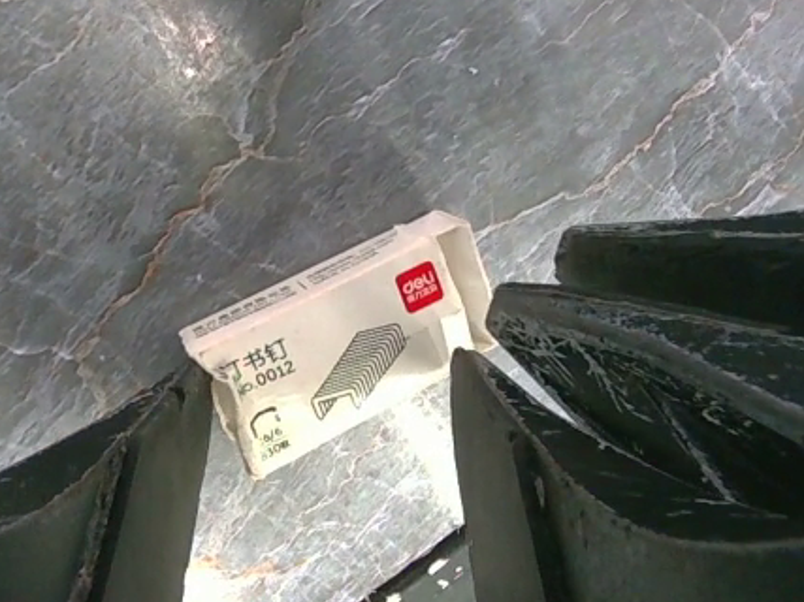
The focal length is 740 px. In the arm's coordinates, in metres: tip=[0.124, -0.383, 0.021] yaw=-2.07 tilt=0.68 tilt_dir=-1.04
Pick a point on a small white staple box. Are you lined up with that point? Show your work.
Small white staple box: pixel (332, 347)
Going straight down, the gripper lands at: (327, 375)
Gap right in the image ≈ -0.001 m
Gap up in the image ≈ 0.008 m
Image right, in the arm's axes = (cos(yaw), sin(yaw)) = (cos(-2.07), sin(-2.07)) = (-0.479, -0.878)
Image up, in the arm's axes = (-sin(yaw), cos(yaw)) = (0.878, -0.479)
Move = gap right × image right + gap up × image up = -0.001 × (-0.479, -0.878) + 0.008 × (0.878, -0.479) = (0.008, -0.003) m
Goal = tip + move = (0.124, -0.383) + (0.008, -0.003) = (0.132, -0.386) m
Length of the move = √(0.008² + (-0.003)²) = 0.009 m
Lined up (within 0.02 m)? 0.009 < 0.02, so yes
